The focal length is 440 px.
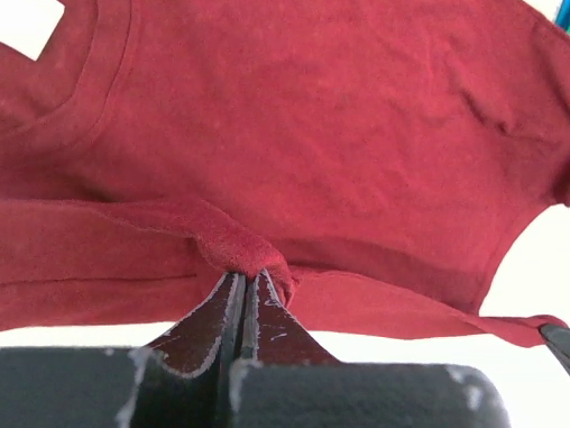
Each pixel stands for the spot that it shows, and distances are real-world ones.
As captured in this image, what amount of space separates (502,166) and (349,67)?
277 mm

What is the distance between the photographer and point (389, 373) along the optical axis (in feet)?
0.107

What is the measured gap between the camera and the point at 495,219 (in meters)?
0.550

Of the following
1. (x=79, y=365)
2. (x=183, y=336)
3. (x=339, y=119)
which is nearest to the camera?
(x=79, y=365)

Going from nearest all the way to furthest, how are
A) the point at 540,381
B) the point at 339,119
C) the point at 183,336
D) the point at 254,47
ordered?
the point at 183,336
the point at 254,47
the point at 339,119
the point at 540,381

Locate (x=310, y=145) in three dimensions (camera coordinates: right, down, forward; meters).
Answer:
(0.020, -0.053, 0.346)

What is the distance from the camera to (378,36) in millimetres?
361

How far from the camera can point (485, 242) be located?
0.550 m

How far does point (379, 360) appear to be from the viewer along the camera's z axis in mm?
472

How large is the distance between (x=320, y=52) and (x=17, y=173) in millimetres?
221

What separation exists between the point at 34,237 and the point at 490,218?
0.497 metres

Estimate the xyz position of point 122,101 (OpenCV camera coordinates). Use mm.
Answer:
(-96, -66, 256)

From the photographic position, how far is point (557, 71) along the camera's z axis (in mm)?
439

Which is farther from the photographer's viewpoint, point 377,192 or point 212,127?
point 377,192

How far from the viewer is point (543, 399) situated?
71.7cm

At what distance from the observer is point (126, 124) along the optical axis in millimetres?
260

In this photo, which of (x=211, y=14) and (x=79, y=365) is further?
(x=211, y=14)

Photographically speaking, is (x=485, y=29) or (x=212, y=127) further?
(x=485, y=29)

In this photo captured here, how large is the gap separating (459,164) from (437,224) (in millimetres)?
67

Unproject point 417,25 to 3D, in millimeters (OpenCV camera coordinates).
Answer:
(115, -163, 386)

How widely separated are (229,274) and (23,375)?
0.101 metres

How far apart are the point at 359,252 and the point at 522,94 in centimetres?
23.7

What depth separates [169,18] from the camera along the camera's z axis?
0.261 metres
